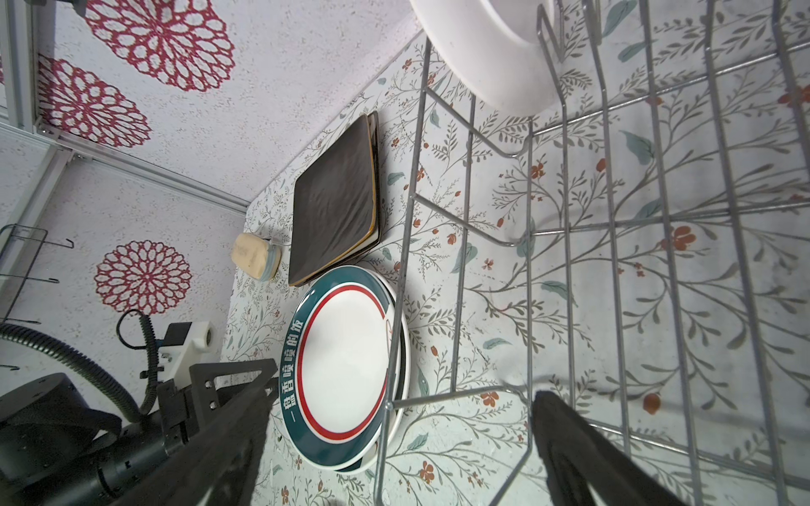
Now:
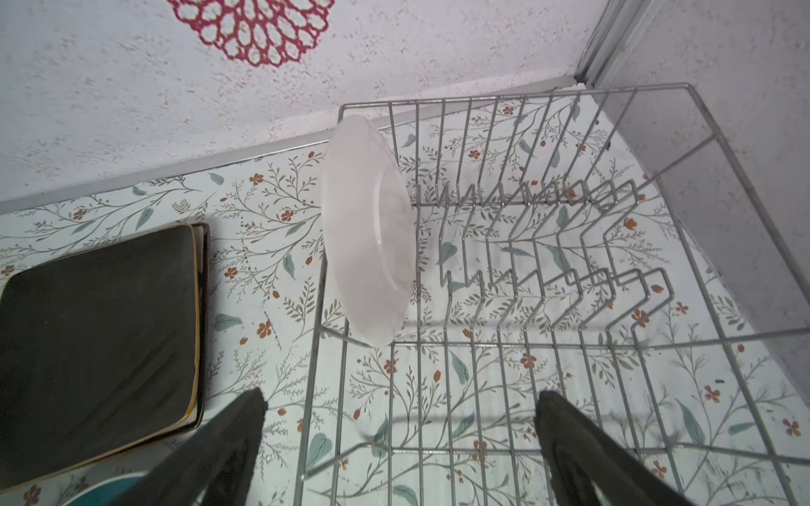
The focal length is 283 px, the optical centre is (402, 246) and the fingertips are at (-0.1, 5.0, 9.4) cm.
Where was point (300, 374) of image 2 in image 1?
[448, 200]
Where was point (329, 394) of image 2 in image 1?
[473, 210]
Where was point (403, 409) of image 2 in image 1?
[553, 209]
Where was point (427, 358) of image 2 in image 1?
[586, 149]
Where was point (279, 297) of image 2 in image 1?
[428, 147]
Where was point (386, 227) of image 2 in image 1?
out of view
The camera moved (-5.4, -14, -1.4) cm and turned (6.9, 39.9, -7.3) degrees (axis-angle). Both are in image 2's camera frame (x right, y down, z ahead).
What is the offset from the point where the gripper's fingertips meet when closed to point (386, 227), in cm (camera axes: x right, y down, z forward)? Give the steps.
In image 1: out of view, so can't triangulate
Depth ~ 21.1 cm
Right of the camera = (x - centre x) * depth / focal length = (386 - 402) * 21.1 / 283 = -1.2 cm
Down from the camera = (y - centre y) * depth / focal length = (227 - 246) * 21.1 / 283 = -1.4 cm
Offset = (right, down, depth) - fingertips = (-1.2, -1.4, 21.1) - (-0.1, 5.0, 9.4) = (-1.1, -6.4, 11.7) cm
Is that point where the fingertips would close? no
